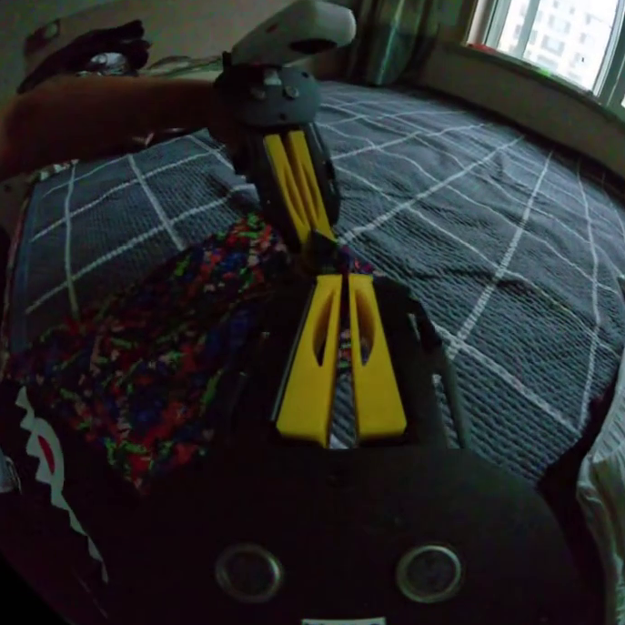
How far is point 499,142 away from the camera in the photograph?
2.170 ft

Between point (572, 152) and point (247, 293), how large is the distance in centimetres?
170.1

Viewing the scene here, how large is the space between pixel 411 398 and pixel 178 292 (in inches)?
9.43

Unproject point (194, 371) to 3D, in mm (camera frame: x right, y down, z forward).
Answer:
(-99, 50, 202)

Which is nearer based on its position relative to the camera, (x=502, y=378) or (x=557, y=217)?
(x=502, y=378)

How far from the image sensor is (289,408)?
7.0 cm

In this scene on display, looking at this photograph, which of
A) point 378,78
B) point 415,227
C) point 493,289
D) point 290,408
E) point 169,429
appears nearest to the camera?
point 290,408

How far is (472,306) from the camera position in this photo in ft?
0.836

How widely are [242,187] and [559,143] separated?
1620 mm

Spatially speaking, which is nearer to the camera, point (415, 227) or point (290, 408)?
point (290, 408)

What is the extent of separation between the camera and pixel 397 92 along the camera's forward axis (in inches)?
40.61

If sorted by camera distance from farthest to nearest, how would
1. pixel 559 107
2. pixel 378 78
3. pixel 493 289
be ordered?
pixel 378 78 → pixel 559 107 → pixel 493 289

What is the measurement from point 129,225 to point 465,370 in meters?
0.460

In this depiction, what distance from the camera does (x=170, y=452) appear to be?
167mm

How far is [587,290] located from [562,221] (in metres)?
0.241

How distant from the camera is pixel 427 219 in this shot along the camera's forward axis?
0.343m

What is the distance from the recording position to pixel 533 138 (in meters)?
0.800

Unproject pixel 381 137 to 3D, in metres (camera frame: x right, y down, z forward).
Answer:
(0.159, -0.431, 0.521)

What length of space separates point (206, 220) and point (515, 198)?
61.5 centimetres

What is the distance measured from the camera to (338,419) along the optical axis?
0.632ft

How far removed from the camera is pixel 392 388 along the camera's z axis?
7.0 centimetres

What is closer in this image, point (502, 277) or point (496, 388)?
point (496, 388)

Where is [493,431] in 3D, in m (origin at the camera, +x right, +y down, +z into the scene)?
(0.153, 0.112, 0.177)
